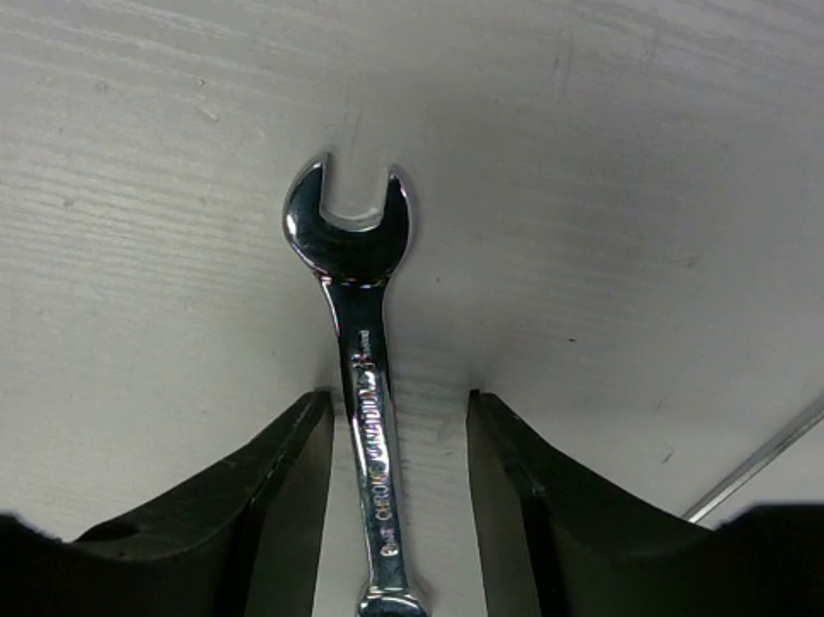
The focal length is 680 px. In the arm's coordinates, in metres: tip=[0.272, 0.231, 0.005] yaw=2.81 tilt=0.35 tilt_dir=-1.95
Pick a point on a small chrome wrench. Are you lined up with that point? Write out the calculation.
Small chrome wrench: at (347, 239)
Going straight down, the gripper lands at: (396, 406)
Gap right in the picture: about -0.009 m
Gap up in the picture: about 0.041 m
Picture right, in the arm's axes = (cos(yaw), sin(yaw)) = (cos(2.81), sin(2.81)) = (-0.946, 0.326)
Picture up, in the arm's axes = (-sin(yaw), cos(yaw)) = (-0.326, -0.946)
Move = gap right * picture right + gap up * picture up = -0.009 * (-0.946, 0.326) + 0.041 * (-0.326, -0.946) = (-0.005, -0.042) m
New position = tip + move = (0.272, 0.231) + (-0.005, -0.042) = (0.267, 0.189) m
Distance to move = sqrt((-0.005)^2 + (-0.042)^2) = 0.042 m
Lined up (within 0.02 m)? 0.042 >= 0.02, so no
